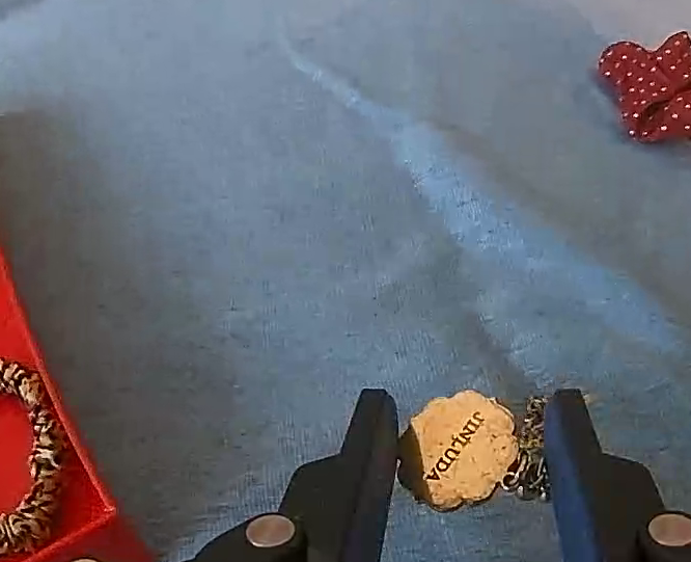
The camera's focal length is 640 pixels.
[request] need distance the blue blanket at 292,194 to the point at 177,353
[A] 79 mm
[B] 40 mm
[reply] [A] 79 mm
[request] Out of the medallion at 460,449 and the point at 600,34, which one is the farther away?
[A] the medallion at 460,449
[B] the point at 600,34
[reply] [B] the point at 600,34
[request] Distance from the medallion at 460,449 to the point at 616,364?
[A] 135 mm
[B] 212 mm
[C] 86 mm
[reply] [C] 86 mm
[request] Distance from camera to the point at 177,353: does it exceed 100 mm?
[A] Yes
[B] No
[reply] [A] Yes
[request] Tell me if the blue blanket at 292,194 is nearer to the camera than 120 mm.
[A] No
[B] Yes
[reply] [A] No
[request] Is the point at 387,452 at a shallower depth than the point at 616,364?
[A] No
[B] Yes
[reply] [B] Yes
